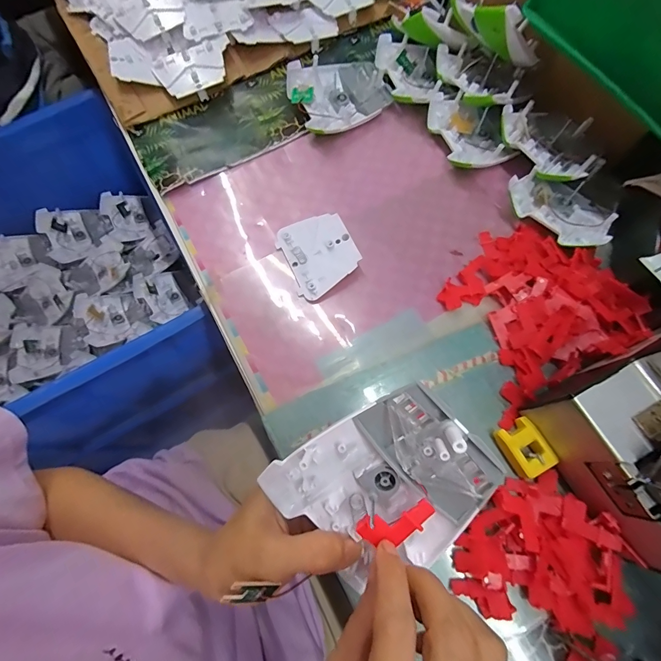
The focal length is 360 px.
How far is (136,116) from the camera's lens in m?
0.41

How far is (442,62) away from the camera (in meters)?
0.40

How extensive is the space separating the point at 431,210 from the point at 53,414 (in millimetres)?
501

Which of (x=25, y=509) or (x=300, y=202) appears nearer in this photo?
(x=25, y=509)

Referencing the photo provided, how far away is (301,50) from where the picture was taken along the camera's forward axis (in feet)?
1.45

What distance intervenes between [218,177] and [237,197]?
0.114 ft

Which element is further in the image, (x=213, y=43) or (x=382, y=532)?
(x=213, y=43)

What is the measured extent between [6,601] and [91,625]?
46 millimetres

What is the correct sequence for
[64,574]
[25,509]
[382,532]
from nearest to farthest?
[382,532]
[64,574]
[25,509]

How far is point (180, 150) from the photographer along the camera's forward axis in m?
0.40

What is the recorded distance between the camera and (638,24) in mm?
276

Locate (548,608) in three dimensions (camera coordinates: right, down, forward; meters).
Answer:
(0.152, 0.194, 0.254)

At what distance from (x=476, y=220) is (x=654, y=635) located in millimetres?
357

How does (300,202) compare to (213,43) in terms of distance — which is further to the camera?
(213,43)

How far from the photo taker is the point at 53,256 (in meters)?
0.63

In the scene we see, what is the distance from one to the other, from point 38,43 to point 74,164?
26.7 centimetres

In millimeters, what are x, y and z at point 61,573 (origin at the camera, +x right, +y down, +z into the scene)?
(-165, 148, 223)

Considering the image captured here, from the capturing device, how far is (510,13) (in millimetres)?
315

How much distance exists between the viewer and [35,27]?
703 millimetres

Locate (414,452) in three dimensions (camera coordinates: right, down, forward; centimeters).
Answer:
(4.4, 6.4, 19.1)

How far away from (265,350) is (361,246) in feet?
0.46

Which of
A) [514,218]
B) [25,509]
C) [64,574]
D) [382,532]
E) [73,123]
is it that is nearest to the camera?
[382,532]

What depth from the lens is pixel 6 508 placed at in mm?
248
